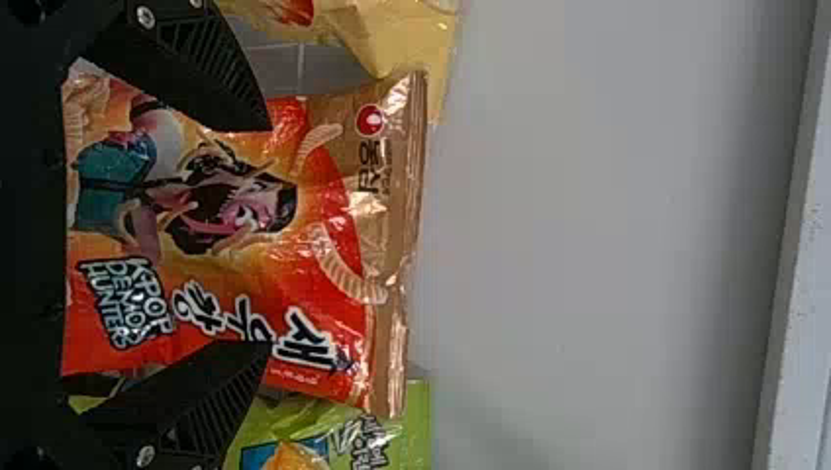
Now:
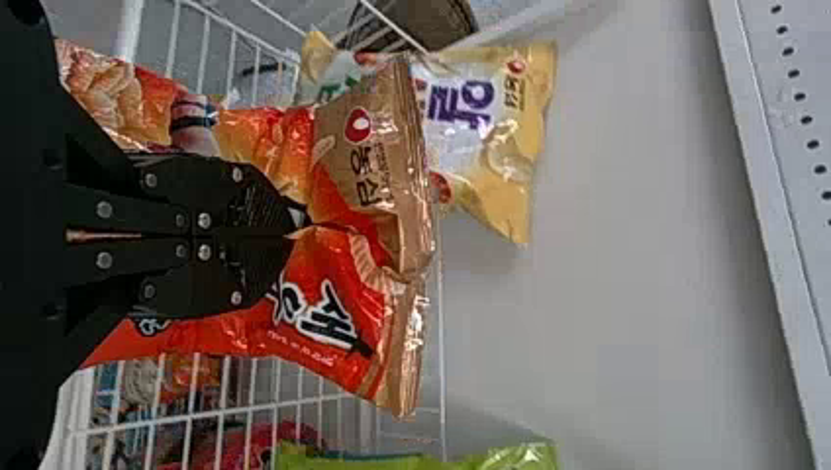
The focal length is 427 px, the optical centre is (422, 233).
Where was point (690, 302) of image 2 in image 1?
[651, 250]
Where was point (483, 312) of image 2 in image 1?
hidden
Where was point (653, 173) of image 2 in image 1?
[654, 37]
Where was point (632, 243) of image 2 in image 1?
[591, 148]
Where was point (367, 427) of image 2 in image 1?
hidden
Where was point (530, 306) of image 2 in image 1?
[423, 216]
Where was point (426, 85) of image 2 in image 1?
out of view
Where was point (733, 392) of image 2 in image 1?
[672, 376]
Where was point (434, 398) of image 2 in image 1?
hidden
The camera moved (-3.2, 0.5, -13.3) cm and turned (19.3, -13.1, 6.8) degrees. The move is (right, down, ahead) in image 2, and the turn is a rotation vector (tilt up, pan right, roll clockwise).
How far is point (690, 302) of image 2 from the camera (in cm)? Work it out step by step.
Match in image 1: (651, 250)
Lens distortion: small
Without the rotation = (651, 250) rotated by (-19.3, 13.1, -6.8) degrees = (831, 377)
Parallax in x = 831 - 690 = 141 px
Pixels from centre = 831 - 422 = 409 px
Depth = (focal length × move right - pixels from centre × move ahead) / parallax = (427 × (-3.2) - 409 × (-13.3)) / 141 = (-1366.4 - (-5439.7)) / 141 = 4073.3 / 141 = 28.9 cm
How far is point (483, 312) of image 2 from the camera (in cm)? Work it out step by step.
Match in image 1: hidden, so can't triangulate
Depth ≈ 38.3 cm
